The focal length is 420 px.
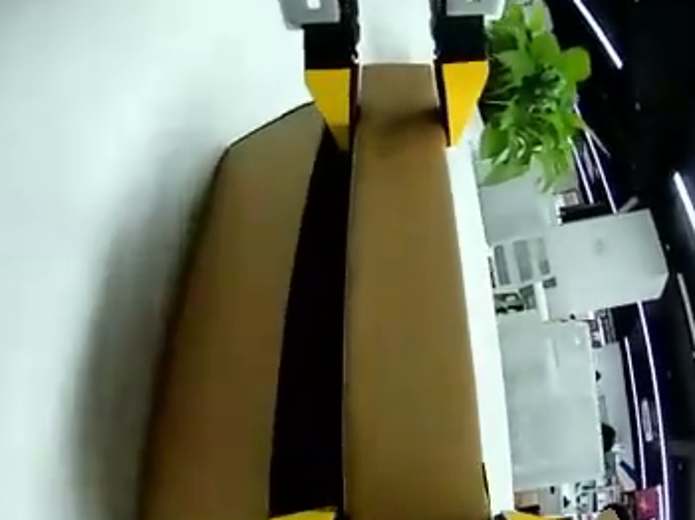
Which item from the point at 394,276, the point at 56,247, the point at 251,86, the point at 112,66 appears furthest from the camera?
the point at 251,86

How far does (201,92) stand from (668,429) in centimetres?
590.6

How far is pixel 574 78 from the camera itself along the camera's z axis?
57.1cm

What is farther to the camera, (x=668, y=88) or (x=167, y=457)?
(x=668, y=88)

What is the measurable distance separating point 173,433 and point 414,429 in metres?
0.12

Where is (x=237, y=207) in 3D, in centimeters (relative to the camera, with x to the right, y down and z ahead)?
(-6.3, -3.1, 23.5)

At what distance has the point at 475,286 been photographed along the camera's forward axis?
90.7 cm

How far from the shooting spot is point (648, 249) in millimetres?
4618

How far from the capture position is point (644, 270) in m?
4.61

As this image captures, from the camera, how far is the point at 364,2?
0.69m

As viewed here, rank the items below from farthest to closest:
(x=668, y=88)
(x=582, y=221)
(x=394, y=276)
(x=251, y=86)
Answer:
(x=582, y=221), (x=668, y=88), (x=251, y=86), (x=394, y=276)

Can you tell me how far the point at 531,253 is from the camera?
3361 millimetres

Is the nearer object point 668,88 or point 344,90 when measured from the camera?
point 344,90

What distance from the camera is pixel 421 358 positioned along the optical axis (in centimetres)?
12.5

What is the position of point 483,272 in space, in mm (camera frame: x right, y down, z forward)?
(340, 28, 1012)

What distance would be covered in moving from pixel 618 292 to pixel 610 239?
74.9 centimetres

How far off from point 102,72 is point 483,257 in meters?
1.01

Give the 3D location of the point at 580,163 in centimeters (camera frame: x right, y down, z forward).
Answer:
(314.6, -145.5, 506.7)

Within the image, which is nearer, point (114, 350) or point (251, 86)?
point (114, 350)

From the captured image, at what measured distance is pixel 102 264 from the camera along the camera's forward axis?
0.619 ft

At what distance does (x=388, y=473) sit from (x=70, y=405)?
14.7 centimetres

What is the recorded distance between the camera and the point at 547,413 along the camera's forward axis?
0.96 metres

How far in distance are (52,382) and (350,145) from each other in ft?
0.59
